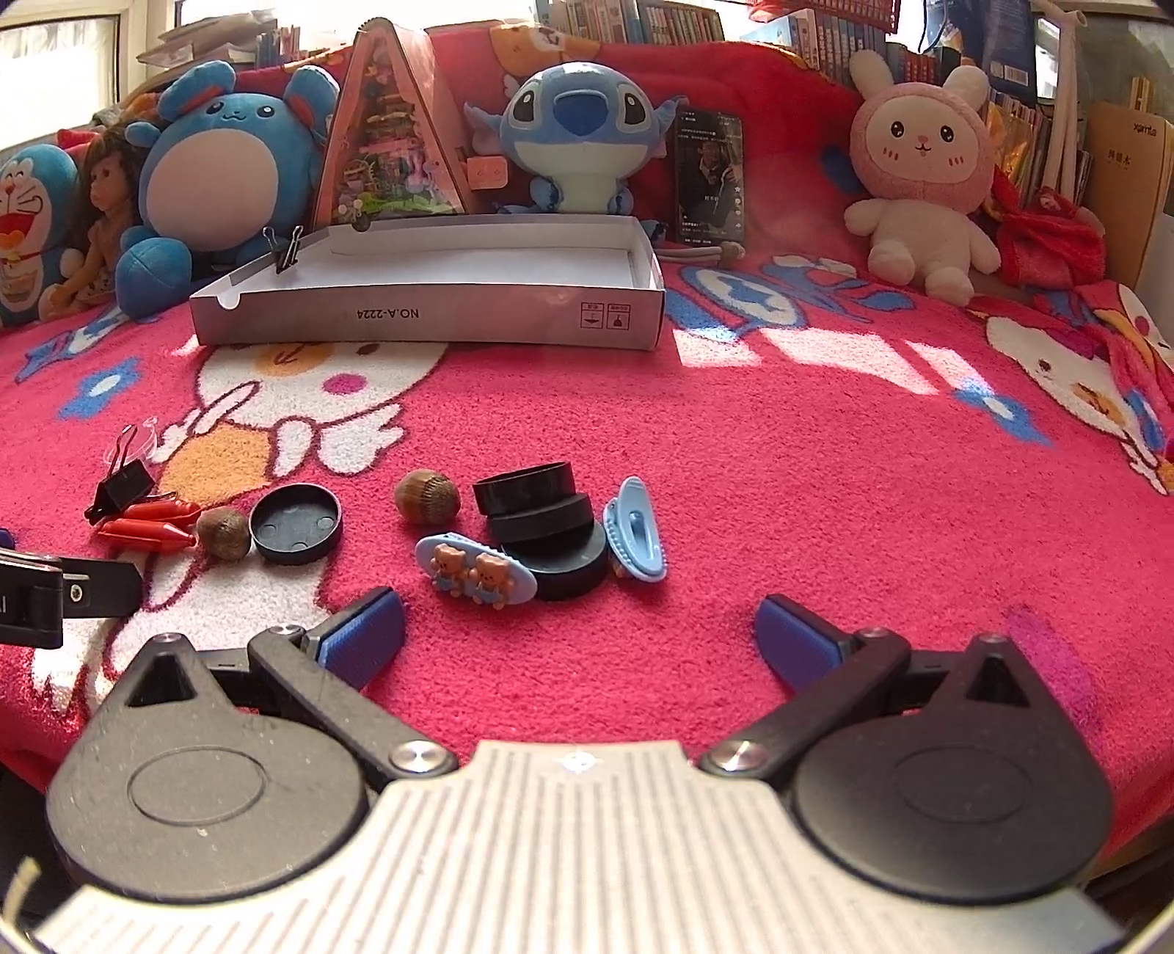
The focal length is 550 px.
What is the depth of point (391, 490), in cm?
19.3
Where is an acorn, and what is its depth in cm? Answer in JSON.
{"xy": [425, 494], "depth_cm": 17.4}
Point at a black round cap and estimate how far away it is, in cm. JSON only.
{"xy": [295, 525], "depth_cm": 16.8}
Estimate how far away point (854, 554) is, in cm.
17.0
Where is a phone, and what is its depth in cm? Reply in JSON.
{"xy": [706, 140], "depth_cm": 49.1}
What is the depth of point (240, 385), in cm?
25.1
